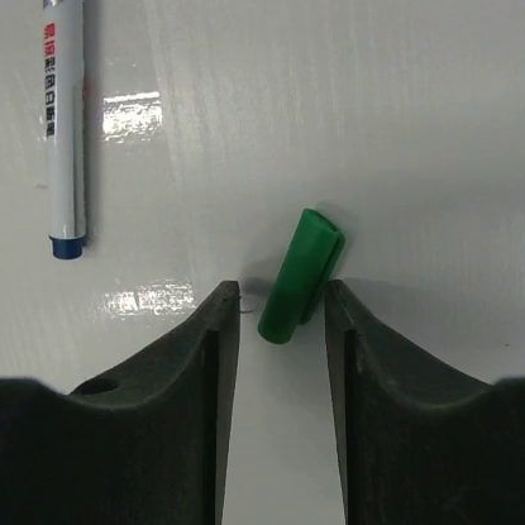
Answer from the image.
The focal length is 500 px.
Operator: In the camera's view, shifting the gripper which way, left or right, would widen the sideways gap to the blue cap at (65, 249)?
Robot: Right
Operator: In the picture, if the green cap at (318, 243) slid a little to the right, would the sideways gap between the green cap at (318, 243) and the blue cap at (65, 249) widen?
Robot: Yes
